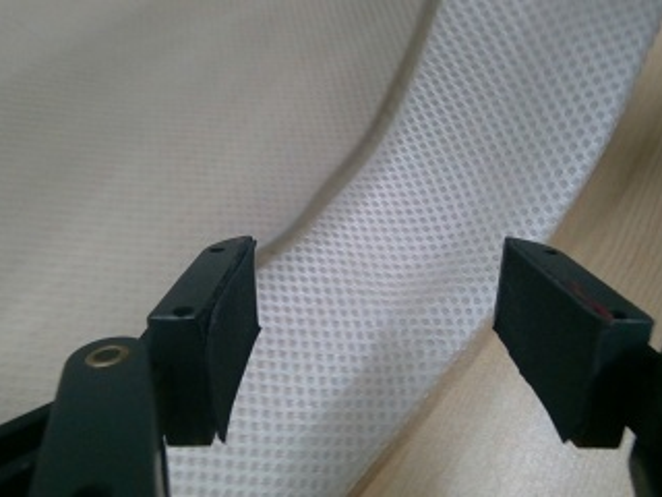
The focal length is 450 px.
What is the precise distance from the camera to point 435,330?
0.162 m

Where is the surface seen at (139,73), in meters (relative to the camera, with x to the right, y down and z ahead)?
(-0.093, -0.085, 0.218)

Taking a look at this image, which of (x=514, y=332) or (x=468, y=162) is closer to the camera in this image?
(x=514, y=332)

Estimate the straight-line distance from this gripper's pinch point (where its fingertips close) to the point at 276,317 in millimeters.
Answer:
60

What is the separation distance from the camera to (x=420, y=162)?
190 mm

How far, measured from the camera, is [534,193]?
17.2 centimetres

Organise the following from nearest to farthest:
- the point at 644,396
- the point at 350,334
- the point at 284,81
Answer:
the point at 644,396 < the point at 350,334 < the point at 284,81

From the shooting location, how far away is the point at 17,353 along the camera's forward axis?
6.17 inches

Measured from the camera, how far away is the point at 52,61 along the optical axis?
221 millimetres

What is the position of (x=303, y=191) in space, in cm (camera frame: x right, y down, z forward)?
(-1.2, -2.4, 18.8)

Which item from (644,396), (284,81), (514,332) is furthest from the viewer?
(284,81)

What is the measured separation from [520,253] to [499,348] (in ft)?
0.280

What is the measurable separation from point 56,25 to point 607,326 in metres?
0.283

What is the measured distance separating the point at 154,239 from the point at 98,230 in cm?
2.3

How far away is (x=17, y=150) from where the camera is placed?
197mm

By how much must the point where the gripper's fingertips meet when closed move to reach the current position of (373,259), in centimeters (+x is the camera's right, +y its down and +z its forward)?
(0.6, -0.3, 6.1)

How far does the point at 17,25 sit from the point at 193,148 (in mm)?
133

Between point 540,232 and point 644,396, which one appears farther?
point 540,232

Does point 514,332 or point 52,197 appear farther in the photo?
point 52,197

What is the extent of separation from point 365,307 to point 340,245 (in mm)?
27

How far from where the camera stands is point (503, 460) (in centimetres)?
14.6

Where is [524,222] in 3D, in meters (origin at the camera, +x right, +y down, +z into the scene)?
(0.074, -0.010, 0.171)

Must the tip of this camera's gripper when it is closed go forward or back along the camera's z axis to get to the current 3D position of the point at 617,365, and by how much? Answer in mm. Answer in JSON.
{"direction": "back", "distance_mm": 46}

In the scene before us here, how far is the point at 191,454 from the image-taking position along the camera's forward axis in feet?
0.434

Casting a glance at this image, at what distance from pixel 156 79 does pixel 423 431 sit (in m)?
0.195

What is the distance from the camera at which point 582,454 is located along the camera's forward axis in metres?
0.147

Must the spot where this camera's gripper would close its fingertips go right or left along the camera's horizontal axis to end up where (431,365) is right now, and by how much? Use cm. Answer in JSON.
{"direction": "right", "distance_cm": 2.4}
